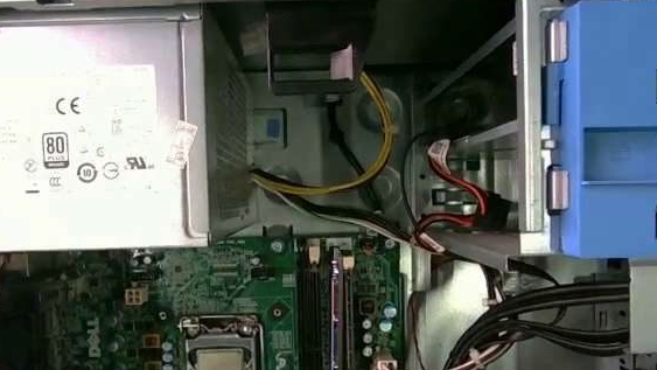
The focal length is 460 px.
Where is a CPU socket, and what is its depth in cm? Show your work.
Position in the image: (223, 344)
Edges: (187, 367), (259, 367)
Span in the image = 259 − 187 = 72 px
Real span ≈ 4.6 cm
Depth = focal length × real span / span in the image = 460 × 4.6 / 72 = 29.4 cm
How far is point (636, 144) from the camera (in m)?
0.15
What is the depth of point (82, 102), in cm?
15.4
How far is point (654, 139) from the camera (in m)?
0.15
